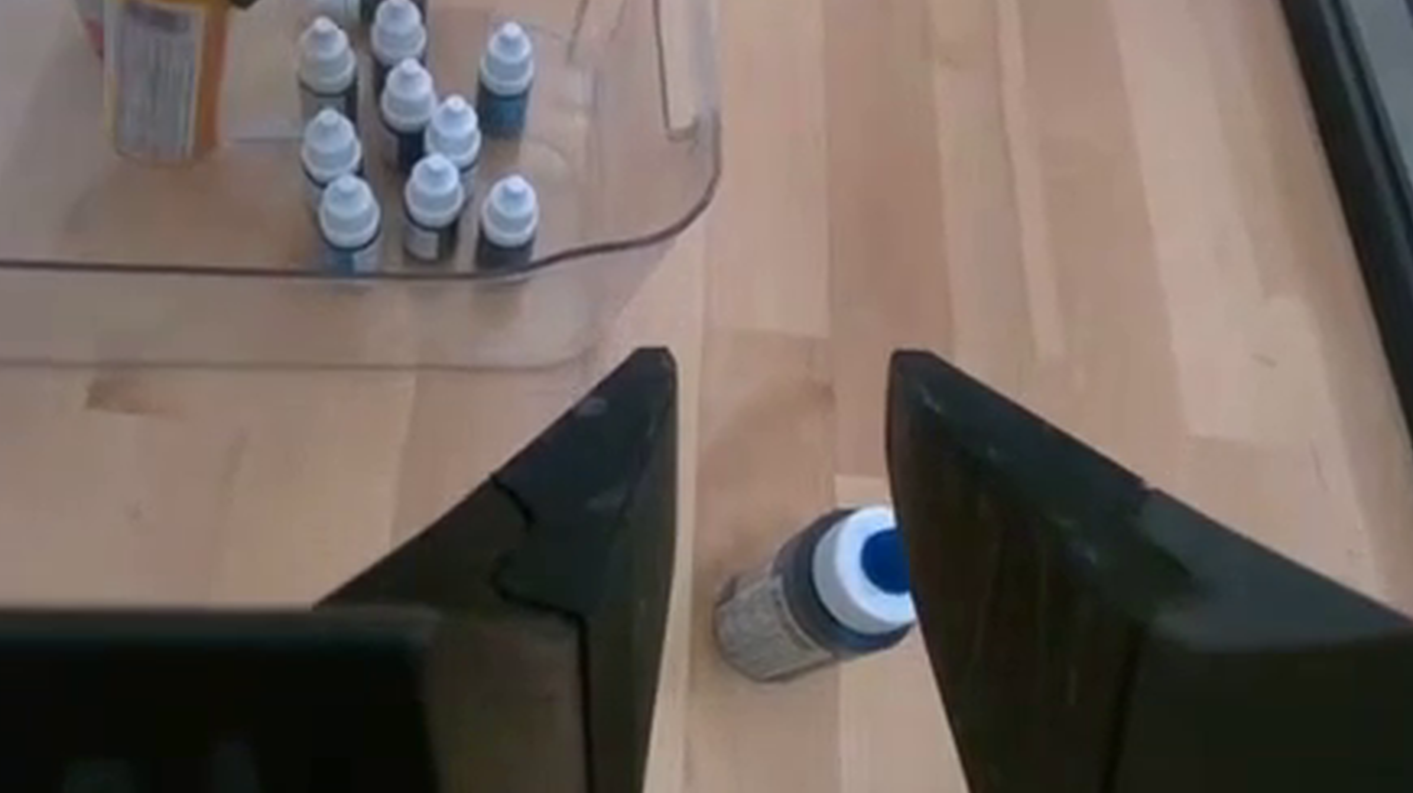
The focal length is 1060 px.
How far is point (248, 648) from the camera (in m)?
0.036
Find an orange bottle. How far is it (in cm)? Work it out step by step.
Location: (167, 4)
Edge pixels: (105, 19), (229, 19)
Size in pixels = 229 − 105 = 124 px
Actual size ≈ 3.3 cm
Distance from the camera = focal length × actual size / size in pixels = 1060 × 3.3 / 124 = 28.2 cm
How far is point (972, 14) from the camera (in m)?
0.466
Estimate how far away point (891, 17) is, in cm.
45.4
